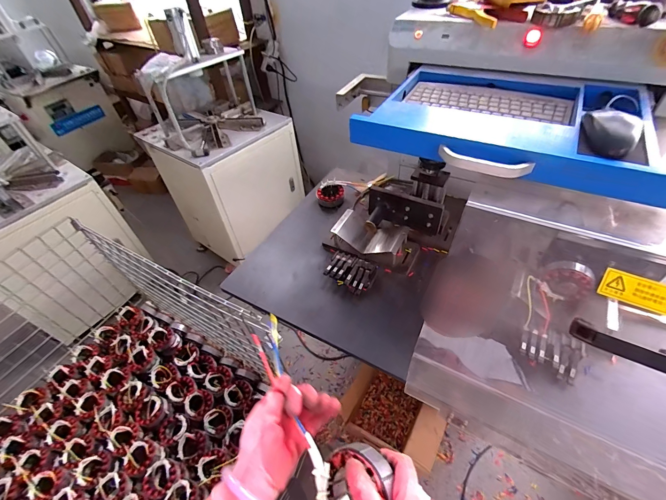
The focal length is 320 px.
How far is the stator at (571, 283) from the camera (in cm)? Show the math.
Opposite edges: (541, 280), (595, 280)
True size ≈ 10.9 cm
Apparent size = 595 - 541 = 54 px
Depth = focal length · true size / apparent size = 320 · 10.9 / 54 = 64.6 cm
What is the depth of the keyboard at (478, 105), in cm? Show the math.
Opposite edges: (411, 89), (573, 112)
True size ≈ 31.9 cm
Apparent size = √((573 - 411)² + (112 - 89)²) = 164 px
Depth = focal length · true size / apparent size = 320 · 31.9 / 164 = 62.2 cm
